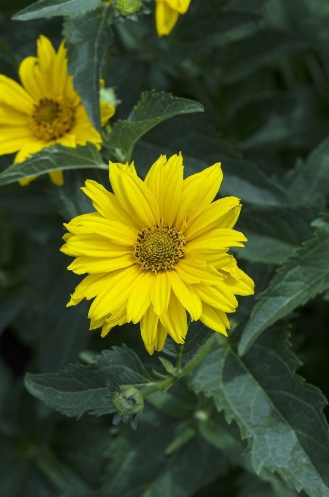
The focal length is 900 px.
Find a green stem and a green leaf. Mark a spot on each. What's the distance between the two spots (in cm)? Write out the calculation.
Green stem: pixel (183, 372), depth ≈ 32.5 cm
Green leaf: pixel (87, 382), depth ≈ 33.1 cm
Difference across the image ≈ 3.5 cm
Depth difference = 33.1 - 32.5 = 0.6 cm
Total distance = √(difference across the image² + depth difference²) = √(3.5² + 0.6²) = 3.6 cm
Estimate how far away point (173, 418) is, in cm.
41.1
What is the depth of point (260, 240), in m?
0.395
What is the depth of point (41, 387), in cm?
33.8
